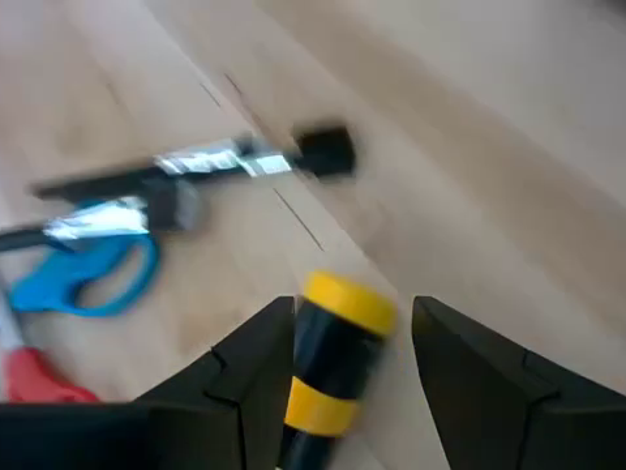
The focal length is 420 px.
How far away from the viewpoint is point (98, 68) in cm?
24.4

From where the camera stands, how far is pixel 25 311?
0.680 ft

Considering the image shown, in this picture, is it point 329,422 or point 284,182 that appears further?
point 284,182

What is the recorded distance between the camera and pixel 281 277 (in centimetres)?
17.8

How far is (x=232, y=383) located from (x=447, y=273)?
0.115m

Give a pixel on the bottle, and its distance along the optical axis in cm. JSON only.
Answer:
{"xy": [334, 353], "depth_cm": 13.3}

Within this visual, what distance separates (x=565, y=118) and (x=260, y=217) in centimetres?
12.9

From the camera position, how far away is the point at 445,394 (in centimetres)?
8.5

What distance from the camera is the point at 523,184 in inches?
6.22

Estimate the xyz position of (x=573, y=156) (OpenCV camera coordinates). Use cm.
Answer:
(9.7, -2.9, 15.5)

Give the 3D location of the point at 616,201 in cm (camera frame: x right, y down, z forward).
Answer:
(10.8, -1.2, 14.7)

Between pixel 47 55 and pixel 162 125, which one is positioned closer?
pixel 162 125

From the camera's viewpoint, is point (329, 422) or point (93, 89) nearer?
point (329, 422)

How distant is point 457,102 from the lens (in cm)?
17.4

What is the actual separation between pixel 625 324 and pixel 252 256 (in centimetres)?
14.0

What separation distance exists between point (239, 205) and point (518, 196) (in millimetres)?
116

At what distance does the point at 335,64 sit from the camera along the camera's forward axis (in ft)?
0.643

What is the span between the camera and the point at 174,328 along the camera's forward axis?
0.187 metres
